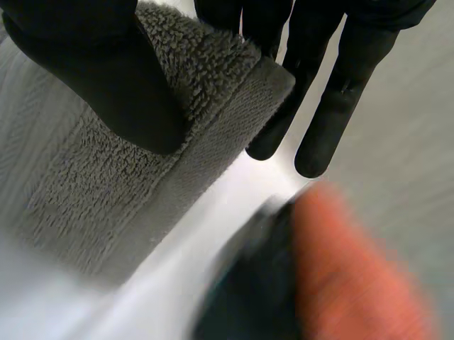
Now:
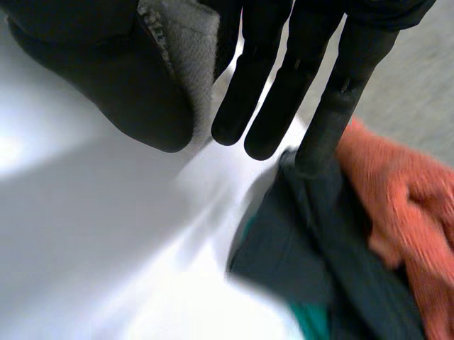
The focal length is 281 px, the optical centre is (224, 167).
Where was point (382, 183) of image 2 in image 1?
[316, 305]
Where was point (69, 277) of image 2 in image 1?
out of view
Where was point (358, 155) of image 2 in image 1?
[308, 256]
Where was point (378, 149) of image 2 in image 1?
[325, 255]
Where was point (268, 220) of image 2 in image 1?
[224, 305]
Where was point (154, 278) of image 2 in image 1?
out of view
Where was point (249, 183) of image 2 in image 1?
[218, 248]
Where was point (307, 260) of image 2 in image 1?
out of view
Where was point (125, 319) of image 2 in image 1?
out of view
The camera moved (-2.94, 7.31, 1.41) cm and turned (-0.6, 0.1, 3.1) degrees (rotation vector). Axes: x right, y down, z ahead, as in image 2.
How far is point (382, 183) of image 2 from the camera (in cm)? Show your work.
Same point in image 1: (316, 305)
Lens distortion: small
Without the rotation = (316, 305) rotated by (0.6, -0.1, -3.1) degrees = (322, 296)
Shift in y = 296 - 183 = 113 px
Pixels from centre = 296 - 167 = 129 px
Depth = (focal length * move down - pixels from centre * move ahead) / shift = (281 * 7.31 - 129 * 1.41) / 113 = (2054.11 - 181.89) / 113 = 1872.22 / 113 = 16.6 cm
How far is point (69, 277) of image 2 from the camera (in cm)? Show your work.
Same point in image 1: out of view, so can't triangulate
Depth by eye ≈ 14.9 cm
